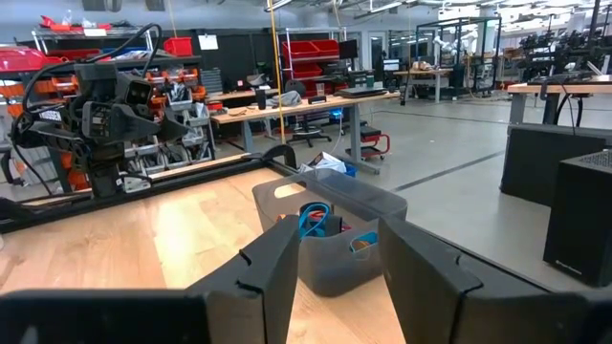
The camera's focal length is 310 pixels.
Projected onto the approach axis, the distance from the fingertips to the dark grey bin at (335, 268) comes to 17.6 centimetres.
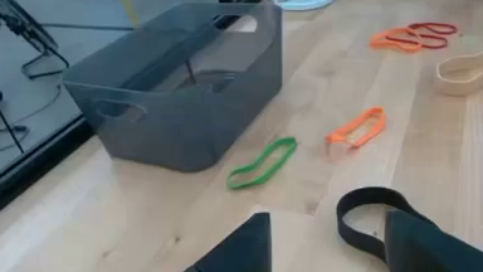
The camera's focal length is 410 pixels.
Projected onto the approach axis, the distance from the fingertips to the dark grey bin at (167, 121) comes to 20.8 centimetres.
